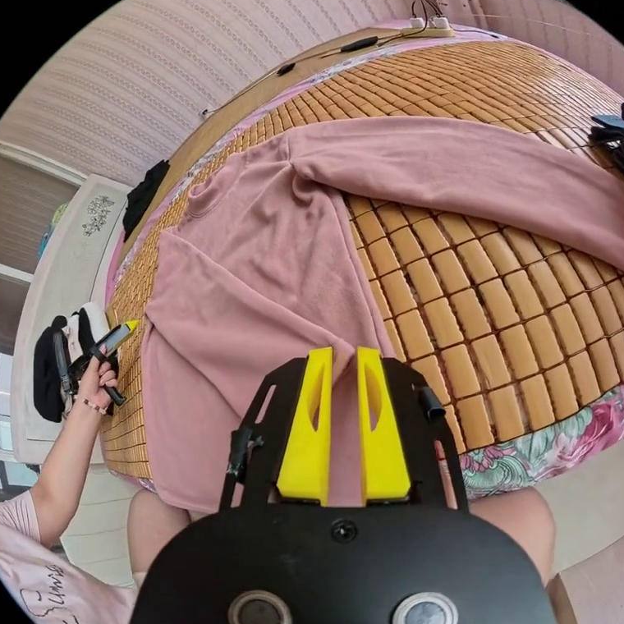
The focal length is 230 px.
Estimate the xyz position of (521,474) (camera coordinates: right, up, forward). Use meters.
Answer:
(0.170, -0.127, 0.104)

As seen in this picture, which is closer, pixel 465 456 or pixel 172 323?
pixel 465 456

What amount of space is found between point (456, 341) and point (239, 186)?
450mm

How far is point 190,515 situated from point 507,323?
0.774 metres

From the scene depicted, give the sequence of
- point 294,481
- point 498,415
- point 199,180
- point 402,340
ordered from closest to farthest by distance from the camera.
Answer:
point 294,481
point 498,415
point 402,340
point 199,180

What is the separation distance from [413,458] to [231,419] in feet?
0.817

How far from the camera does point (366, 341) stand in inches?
7.15

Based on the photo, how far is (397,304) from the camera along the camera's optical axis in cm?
19.7

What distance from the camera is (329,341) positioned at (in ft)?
0.640

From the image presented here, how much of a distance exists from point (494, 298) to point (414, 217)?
0.114m

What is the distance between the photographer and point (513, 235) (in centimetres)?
15.5

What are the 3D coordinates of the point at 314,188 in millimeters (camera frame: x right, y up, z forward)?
(0, 151, 266)

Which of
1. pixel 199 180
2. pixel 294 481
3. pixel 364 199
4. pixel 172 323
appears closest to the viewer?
pixel 294 481

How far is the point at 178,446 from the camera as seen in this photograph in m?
0.305

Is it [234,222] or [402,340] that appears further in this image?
[234,222]

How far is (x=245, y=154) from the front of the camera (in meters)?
0.428

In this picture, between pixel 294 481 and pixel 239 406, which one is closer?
pixel 294 481

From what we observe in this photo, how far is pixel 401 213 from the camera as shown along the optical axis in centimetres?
22.2

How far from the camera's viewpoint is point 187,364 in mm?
334

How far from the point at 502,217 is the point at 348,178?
162 millimetres

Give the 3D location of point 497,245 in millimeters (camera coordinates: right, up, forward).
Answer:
(161, 67, 161)

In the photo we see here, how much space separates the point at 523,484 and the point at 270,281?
333 millimetres

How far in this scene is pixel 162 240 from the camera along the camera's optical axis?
492mm
